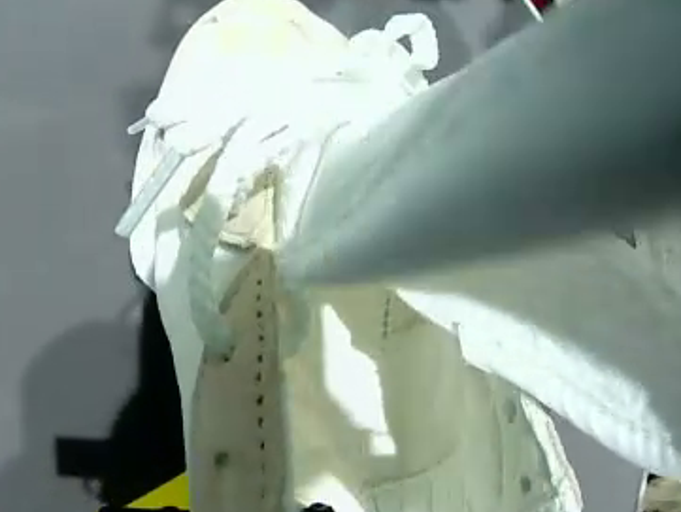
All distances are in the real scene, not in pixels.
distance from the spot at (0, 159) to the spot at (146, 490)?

Just about 16.2 cm.

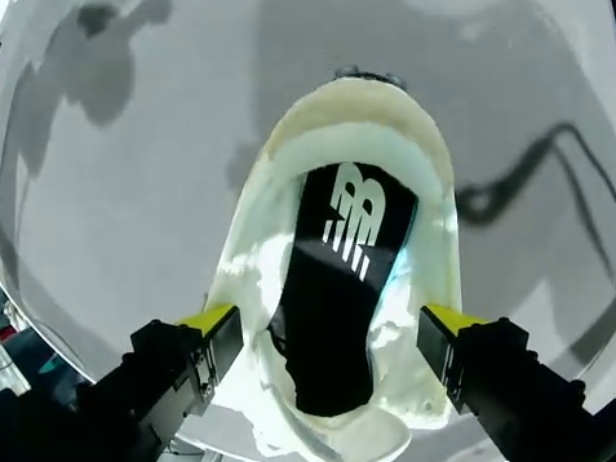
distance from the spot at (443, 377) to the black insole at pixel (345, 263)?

Just about 7.9 cm.

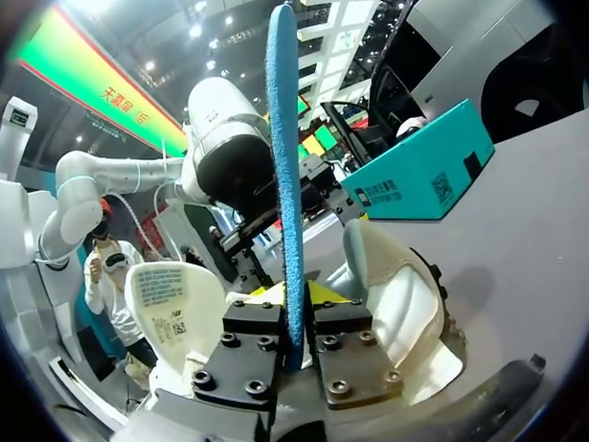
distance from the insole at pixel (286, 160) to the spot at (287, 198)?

Just about 1.4 cm.

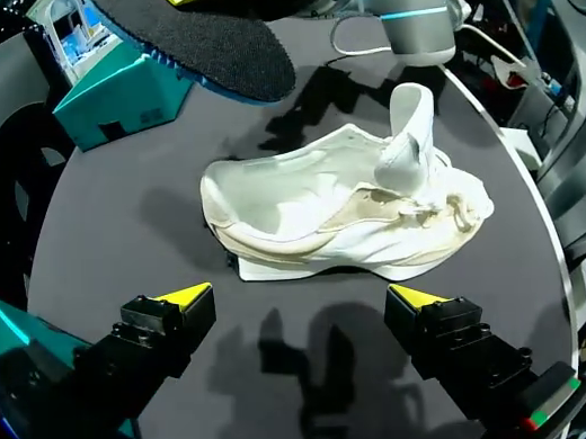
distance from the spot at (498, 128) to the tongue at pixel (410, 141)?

Just about 44.1 cm.

